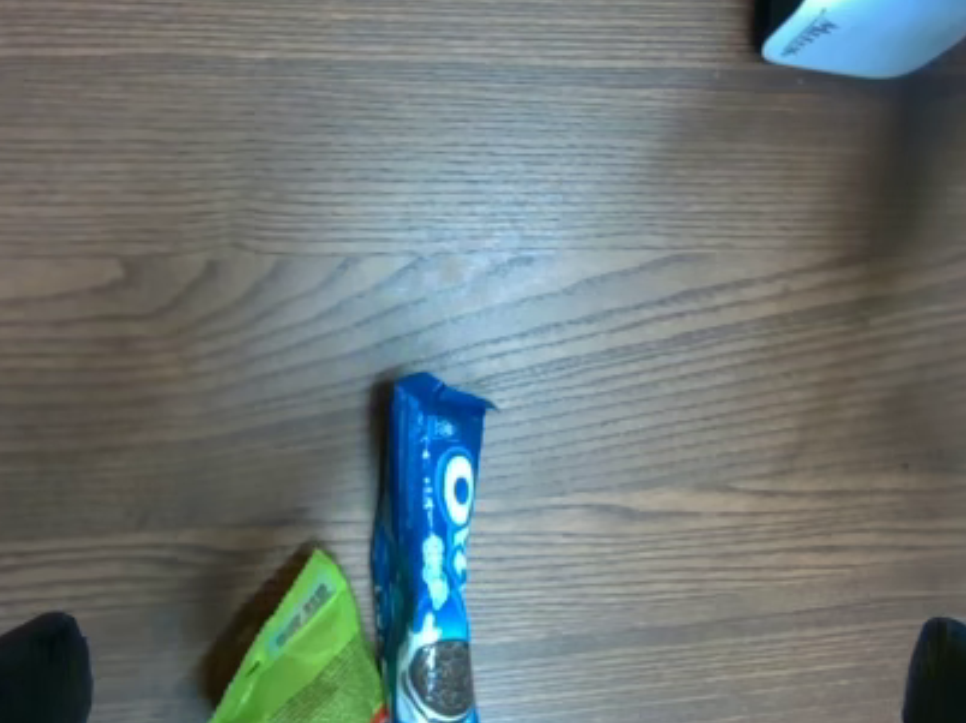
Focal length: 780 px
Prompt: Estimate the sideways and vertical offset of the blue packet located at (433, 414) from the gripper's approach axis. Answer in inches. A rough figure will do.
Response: To center the blue packet located at (433, 414) on the tool axis, the gripper moves 1 in to the left and 3 in down.

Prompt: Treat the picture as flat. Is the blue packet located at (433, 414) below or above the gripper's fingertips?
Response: In the picture, the blue packet located at (433, 414) is above the gripper's fingertips.

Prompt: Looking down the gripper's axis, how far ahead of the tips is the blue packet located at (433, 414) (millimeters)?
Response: The forward distance from the fingertips along the gripper's axis to the blue packet located at (433, 414) is 220 mm.

